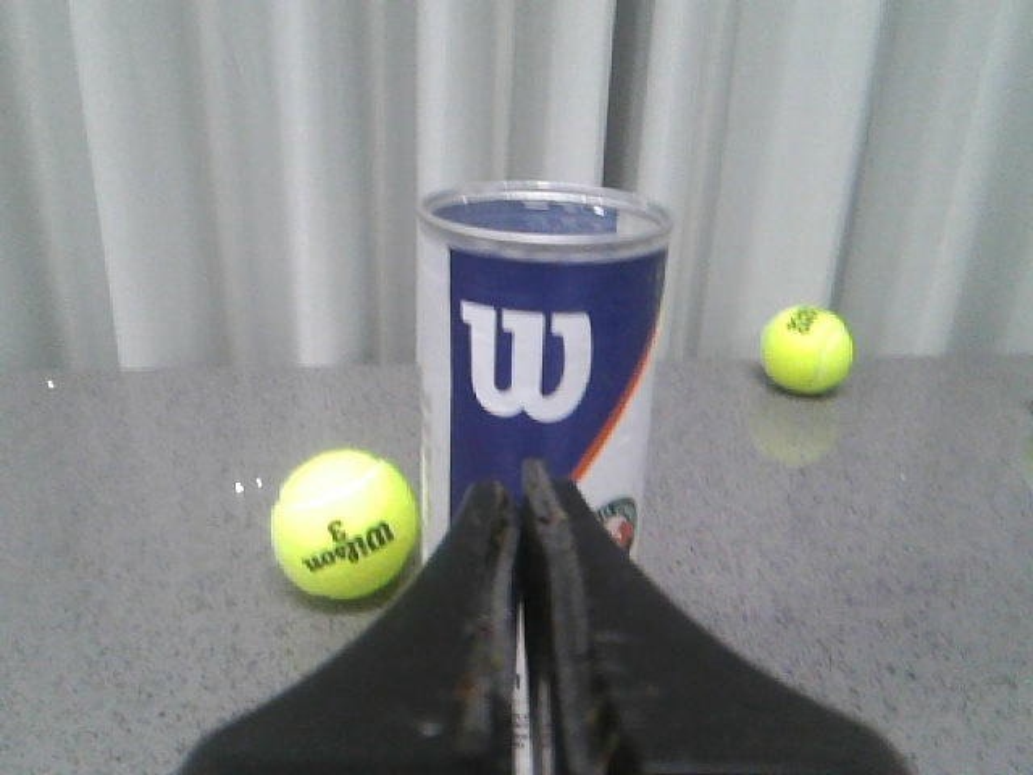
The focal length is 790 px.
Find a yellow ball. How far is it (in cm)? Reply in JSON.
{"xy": [346, 525], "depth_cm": 35.6}
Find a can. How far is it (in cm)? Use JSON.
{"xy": [539, 283], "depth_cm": 20.1}
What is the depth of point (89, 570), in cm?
39.8
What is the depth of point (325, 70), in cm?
57.1
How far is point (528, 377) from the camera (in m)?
0.212
